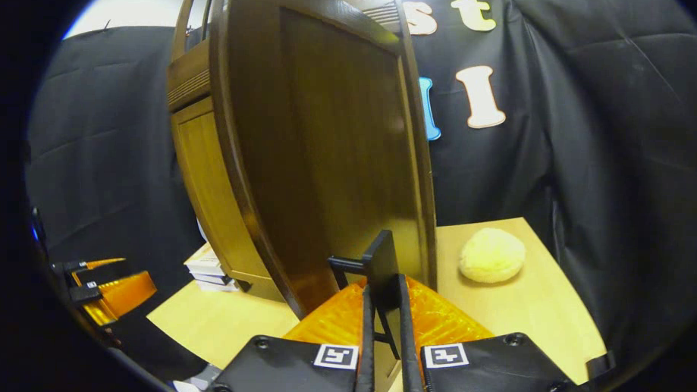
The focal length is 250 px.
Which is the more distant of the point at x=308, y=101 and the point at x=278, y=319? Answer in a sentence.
As for the point at x=308, y=101 and the point at x=278, y=319, the farther away is the point at x=278, y=319.
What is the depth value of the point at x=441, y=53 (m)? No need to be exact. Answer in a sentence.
Seen from the camera, the point at x=441, y=53 lies at a depth of 0.79 m.
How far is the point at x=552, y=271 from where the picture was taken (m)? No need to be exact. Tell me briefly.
The depth of the point at x=552, y=271 is 0.43 m.
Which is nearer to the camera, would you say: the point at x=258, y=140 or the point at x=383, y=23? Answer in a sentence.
For the point at x=258, y=140 versus the point at x=383, y=23, closer to the camera is the point at x=258, y=140.
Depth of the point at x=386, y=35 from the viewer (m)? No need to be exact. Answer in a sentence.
The range from the camera to the point at x=386, y=35 is 0.21 m.
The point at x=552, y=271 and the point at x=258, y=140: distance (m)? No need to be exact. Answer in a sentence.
The real-world distance between the point at x=552, y=271 and the point at x=258, y=140 is approximately 0.69 m.
